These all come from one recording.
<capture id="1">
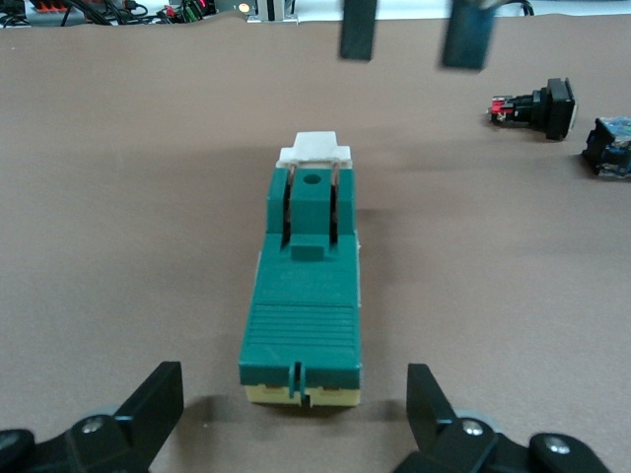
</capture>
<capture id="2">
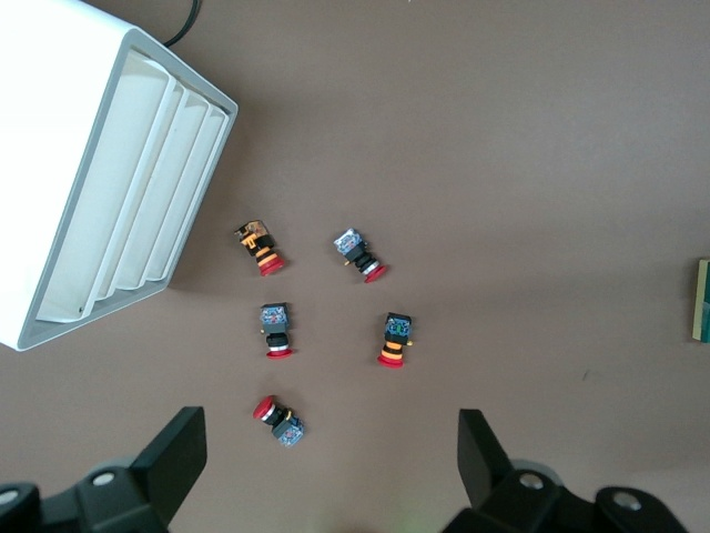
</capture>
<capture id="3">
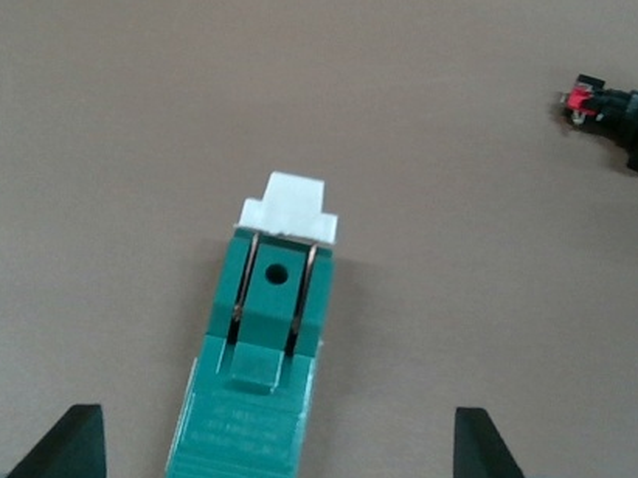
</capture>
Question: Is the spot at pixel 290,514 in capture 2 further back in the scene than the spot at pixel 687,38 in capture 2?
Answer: Yes.

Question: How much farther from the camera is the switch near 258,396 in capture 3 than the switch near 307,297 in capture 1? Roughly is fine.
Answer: 7 cm.

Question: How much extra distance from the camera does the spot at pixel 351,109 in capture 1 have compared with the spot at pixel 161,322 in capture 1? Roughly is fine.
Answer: 18 cm.

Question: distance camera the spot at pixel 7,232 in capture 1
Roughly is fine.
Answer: 23 cm.

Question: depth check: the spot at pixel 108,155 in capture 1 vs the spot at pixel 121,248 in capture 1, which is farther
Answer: The spot at pixel 108,155 in capture 1.

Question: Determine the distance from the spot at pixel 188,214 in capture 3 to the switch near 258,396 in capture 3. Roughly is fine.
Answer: 10 cm.

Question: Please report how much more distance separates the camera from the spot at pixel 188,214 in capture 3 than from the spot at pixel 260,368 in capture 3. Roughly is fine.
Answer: 7 cm.

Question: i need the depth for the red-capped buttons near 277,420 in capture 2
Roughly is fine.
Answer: 66 cm.

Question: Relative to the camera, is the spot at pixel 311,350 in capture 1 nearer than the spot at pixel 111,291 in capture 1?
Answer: Yes.

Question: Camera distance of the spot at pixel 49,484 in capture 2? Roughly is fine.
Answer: 69 cm.

